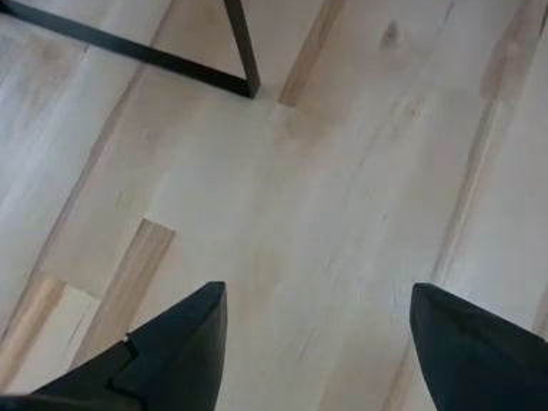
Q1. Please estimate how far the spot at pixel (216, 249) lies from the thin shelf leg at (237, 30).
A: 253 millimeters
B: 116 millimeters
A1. B

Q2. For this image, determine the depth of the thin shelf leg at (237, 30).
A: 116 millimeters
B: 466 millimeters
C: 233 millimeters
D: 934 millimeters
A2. C

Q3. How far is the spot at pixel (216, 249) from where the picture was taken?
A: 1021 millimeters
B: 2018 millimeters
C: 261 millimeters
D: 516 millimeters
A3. C

